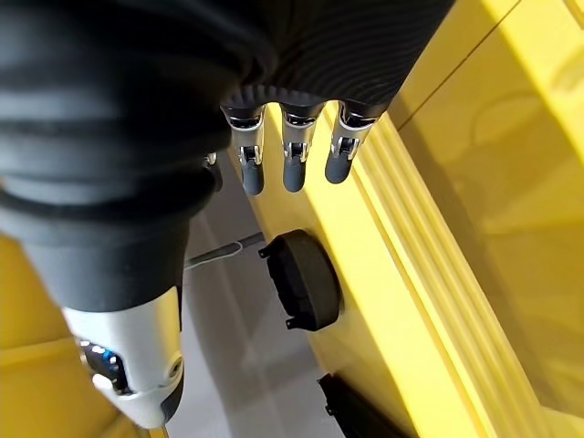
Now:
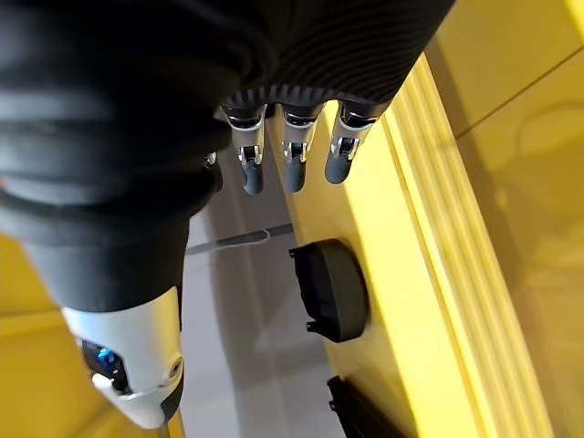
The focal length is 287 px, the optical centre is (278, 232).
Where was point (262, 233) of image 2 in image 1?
[234, 245]
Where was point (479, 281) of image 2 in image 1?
[430, 238]
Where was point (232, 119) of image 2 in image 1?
on the gripper
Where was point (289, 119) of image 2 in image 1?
on the gripper
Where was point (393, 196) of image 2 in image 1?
hidden
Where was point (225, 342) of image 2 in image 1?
[210, 364]
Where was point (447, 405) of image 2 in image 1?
[424, 369]
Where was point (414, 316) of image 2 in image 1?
[380, 287]
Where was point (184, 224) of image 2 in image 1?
on the gripper
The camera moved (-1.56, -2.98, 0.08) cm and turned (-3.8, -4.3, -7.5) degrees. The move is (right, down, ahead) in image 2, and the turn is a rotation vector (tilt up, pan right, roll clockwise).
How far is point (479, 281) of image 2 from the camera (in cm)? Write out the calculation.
In image 1: (430, 238)
Lens distortion: small
Corrected for the turn = (430, 238) rotated by (3.8, 4.3, 7.5) degrees = (458, 241)
Parallax in y = 241 - 281 = -40 px
Pixels from centre = 241 - 232 = 9 px
Depth = (focal length * move down - pixels from centre * move ahead) / parallax = (287 * (-2.98) - 9 * 0.08) / (-40) = (-855.26 - 0.72) / (-40) = -855.98 / (-40) = 21.4 cm
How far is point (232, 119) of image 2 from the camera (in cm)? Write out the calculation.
In image 1: it moves with the camera, so can't triangulate
Depth ~ 13.8 cm
